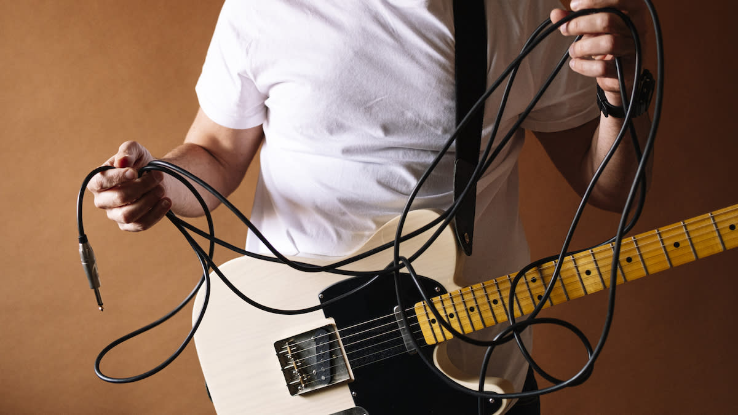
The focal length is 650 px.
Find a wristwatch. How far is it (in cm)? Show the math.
Pixel: (639, 98)
Endpoints: (601, 110), (654, 86)
Size in pixels = sqrt((654 - 601)^2 + (110 - 86)^2) = 58 px
Physical size ≈ 5.8 cm
Depth = focal length * physical size / size in pixels = 650 * 5.8 / 58 = 65.0 cm
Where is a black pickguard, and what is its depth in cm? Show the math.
Pixel: (399, 368)
Endpoints: (339, 283), (433, 412)
Size in pixels = sqrt((433 - 339)^2 + (412 - 283)^2) = 160 px
Physical size ≈ 21.3 cm
Depth = focal length * physical size / size in pixels = 650 * 21.3 / 160 = 86.5 cm
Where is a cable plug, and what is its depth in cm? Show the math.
Pixel: (91, 268)
Endpoints: (82, 236), (102, 310)
Size in pixels = sqrt((102 - 82)^2 + (310 - 236)^2) = 77 px
Physical size ≈ 7.7 cm
Depth = focal length * physical size / size in pixels = 650 * 7.7 / 77 = 65.0 cm
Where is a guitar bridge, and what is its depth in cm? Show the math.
Pixel: (312, 360)
Endpoints: (280, 366), (343, 353)
Size in pixels = sqrt((343 - 280)^2 + (366 - 353)^2) = 64 px
Physical size ≈ 8.8 cm
Depth = focal length * physical size / size in pixels = 650 * 8.8 / 64 = 89.4 cm
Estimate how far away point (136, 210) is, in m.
0.726
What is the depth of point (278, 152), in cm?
94.3
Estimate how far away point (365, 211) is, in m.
0.901
